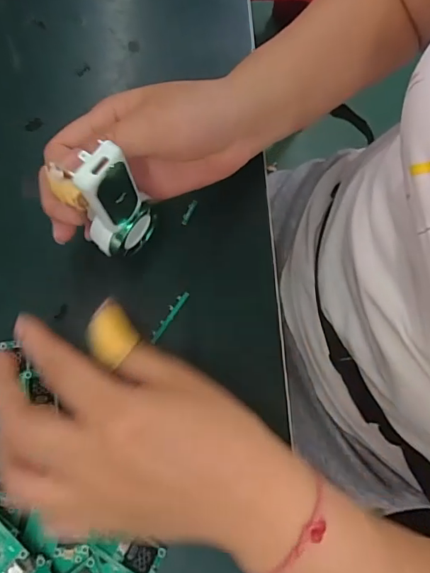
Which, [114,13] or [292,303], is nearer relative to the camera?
[114,13]

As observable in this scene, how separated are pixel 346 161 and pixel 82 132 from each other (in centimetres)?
30.5

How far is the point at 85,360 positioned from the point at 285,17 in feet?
4.644

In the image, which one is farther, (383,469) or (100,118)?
(383,469)

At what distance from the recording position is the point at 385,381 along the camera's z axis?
0.329 meters

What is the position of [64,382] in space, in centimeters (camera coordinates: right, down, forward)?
(-6.8, 4.1, 20.0)

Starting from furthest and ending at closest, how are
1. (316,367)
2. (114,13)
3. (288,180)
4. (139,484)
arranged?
1. (288,180)
2. (316,367)
3. (114,13)
4. (139,484)

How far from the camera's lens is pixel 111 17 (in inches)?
12.71

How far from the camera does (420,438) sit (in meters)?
0.328

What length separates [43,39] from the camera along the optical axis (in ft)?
1.034

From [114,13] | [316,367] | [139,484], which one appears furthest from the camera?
[316,367]

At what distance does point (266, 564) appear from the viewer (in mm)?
210

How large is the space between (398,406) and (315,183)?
0.209 m

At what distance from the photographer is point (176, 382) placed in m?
0.215

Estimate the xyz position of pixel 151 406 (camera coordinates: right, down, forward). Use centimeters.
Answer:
(-2.8, 4.8, 19.3)

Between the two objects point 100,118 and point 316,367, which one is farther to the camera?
point 316,367

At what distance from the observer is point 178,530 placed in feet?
0.681

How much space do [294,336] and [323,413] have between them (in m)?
0.066

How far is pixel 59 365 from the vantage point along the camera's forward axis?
204mm

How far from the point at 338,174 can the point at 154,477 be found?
1.080 feet

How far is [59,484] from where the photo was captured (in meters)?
0.194

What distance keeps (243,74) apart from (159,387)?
0.581 feet

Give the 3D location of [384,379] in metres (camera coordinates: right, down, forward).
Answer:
(0.111, 0.059, 0.329)
